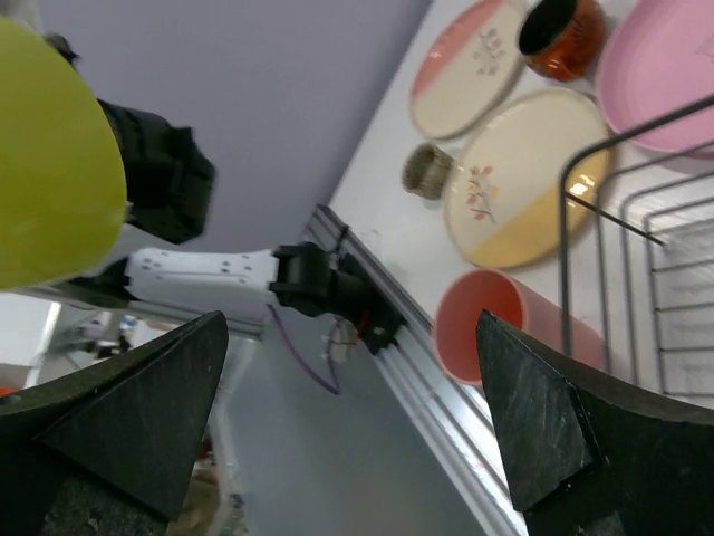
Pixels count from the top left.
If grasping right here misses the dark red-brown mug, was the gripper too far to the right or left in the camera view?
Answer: left
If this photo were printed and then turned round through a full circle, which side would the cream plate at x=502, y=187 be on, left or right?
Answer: right
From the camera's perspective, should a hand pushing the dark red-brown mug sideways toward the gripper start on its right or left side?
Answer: right
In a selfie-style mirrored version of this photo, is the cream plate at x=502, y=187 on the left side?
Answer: yes
